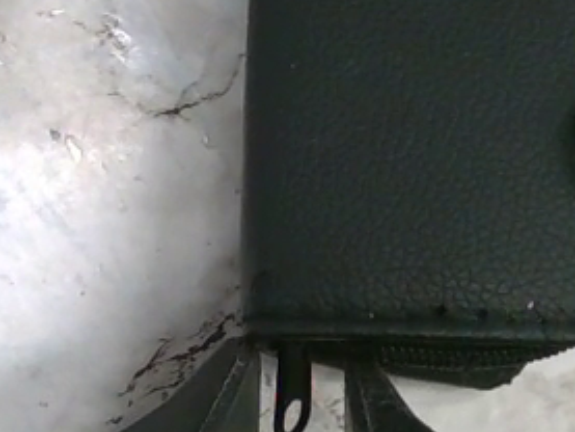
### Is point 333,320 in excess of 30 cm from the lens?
No.

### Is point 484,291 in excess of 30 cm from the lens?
No.

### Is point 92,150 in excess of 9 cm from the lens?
Yes.

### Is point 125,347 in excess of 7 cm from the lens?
Yes.

